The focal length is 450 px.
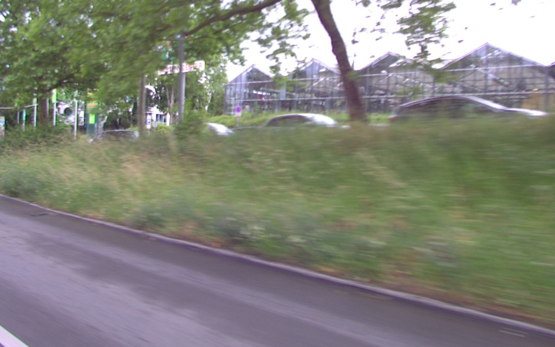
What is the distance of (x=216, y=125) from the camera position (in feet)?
44.3

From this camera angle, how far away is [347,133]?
9.70 m

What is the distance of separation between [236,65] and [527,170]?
16.0 meters

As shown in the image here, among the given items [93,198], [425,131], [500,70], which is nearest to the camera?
[425,131]

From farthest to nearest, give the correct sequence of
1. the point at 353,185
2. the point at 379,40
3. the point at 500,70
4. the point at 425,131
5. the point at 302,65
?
the point at 500,70 > the point at 302,65 > the point at 379,40 > the point at 425,131 > the point at 353,185

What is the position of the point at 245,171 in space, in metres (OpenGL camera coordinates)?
(-0.68, 0.04, -9.64)

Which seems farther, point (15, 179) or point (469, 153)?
point (15, 179)

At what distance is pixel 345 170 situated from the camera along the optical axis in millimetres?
8570

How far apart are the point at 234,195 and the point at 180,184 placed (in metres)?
1.40

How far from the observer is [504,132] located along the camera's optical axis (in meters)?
7.54

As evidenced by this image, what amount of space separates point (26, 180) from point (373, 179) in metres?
10.2

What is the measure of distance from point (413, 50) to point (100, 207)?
390 inches

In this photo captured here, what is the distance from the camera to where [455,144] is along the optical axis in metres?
8.27

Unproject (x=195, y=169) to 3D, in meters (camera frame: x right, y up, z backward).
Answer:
(-2.01, 0.10, -11.18)

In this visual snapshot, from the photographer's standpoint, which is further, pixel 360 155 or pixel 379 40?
pixel 379 40

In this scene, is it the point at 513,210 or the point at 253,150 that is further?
the point at 253,150

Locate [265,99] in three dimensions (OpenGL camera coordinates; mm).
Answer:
(-1133, 6663, -41758)

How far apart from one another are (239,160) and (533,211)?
21.2 feet

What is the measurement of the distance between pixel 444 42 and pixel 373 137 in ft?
13.4

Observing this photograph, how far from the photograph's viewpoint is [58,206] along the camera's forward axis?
10.9 meters

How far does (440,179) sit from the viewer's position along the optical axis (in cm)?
729

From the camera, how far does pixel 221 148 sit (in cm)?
1222

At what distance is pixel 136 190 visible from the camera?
10281 millimetres
